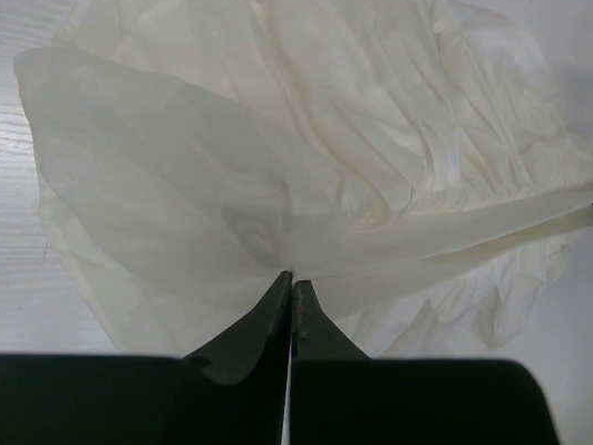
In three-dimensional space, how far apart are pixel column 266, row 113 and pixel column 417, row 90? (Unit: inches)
About 4.8 inches, straight-line.
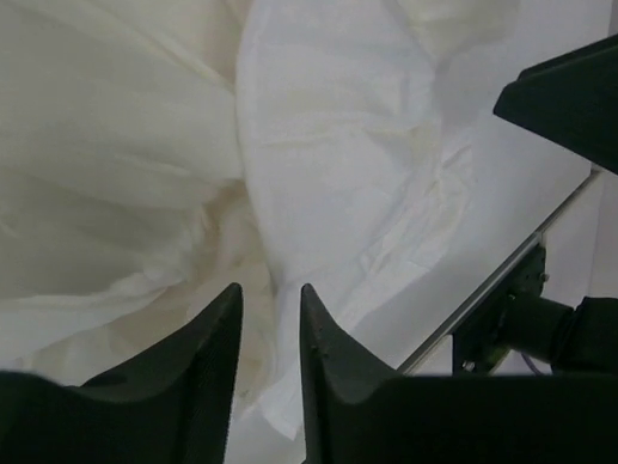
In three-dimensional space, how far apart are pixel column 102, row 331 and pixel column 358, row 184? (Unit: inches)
About 6.2 inches, straight-line.
